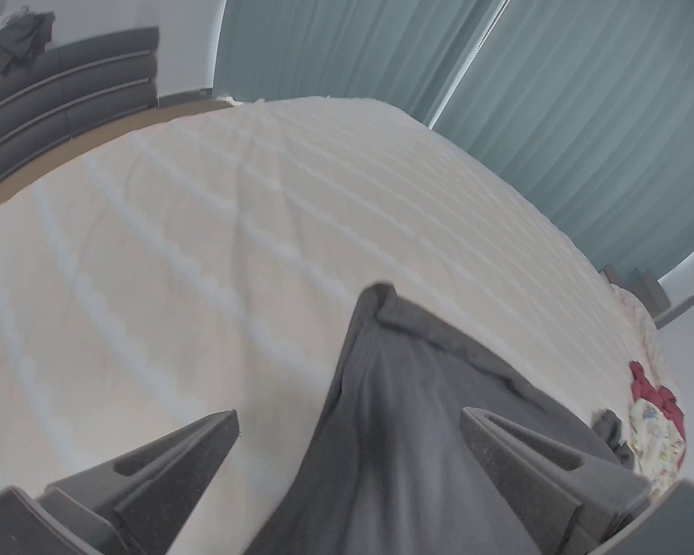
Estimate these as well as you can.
In the depth comparison of the surface at (164, 399) and the surface at (548, 141), the closer one is the surface at (164, 399).
In the depth comparison of the surface at (459, 378) and the surface at (290, 125), the closer one is the surface at (459, 378).
Measured from the camera, the surface at (376, 491) is 11.8 cm away.
